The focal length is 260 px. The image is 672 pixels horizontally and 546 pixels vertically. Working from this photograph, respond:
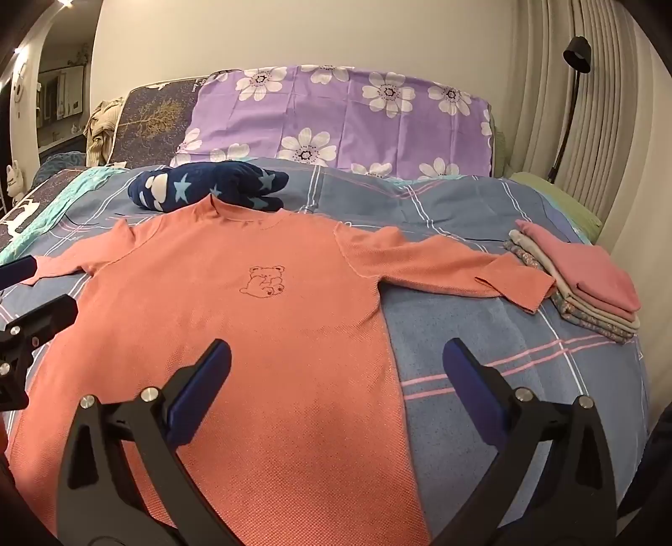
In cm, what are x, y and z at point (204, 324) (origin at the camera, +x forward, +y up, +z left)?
(22.2, -5.7, 12.8)

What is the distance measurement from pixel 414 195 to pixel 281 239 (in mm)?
538

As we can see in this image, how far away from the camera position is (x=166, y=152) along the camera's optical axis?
3.063 ft

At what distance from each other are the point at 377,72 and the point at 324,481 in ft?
4.432

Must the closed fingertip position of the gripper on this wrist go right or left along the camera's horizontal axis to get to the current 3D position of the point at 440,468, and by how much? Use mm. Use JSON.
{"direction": "right", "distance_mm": 75}

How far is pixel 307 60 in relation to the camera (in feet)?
3.196

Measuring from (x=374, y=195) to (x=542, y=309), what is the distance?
0.573 metres

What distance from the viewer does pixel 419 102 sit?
983 mm

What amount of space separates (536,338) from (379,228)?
30.2 centimetres

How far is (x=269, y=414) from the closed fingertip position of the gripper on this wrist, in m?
0.095

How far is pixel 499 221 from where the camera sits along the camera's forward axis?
589mm

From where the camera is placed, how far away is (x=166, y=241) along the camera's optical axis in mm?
334

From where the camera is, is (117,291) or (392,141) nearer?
(117,291)

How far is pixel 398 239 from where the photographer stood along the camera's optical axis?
0.361 metres

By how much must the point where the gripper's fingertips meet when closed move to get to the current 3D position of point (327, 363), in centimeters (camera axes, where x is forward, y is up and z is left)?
(7.5, -4.5, 0.8)

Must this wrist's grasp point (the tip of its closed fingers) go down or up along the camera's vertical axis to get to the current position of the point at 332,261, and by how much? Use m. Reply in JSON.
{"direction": "up", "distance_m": 0.042}

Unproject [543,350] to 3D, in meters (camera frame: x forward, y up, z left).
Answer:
(0.206, -0.093, -0.230)

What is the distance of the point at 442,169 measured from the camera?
102.9cm

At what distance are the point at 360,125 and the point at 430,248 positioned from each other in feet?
2.877

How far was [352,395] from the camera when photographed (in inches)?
7.20

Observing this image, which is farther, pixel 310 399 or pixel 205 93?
pixel 205 93

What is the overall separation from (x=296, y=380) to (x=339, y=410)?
41 mm

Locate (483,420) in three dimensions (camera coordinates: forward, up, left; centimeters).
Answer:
(6.8, -5.4, -5.2)

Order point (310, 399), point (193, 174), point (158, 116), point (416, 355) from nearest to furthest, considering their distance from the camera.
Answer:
point (310, 399)
point (416, 355)
point (193, 174)
point (158, 116)

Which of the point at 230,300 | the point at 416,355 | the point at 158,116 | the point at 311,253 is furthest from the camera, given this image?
the point at 158,116

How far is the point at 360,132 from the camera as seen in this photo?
996 millimetres

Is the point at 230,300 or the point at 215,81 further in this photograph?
the point at 215,81
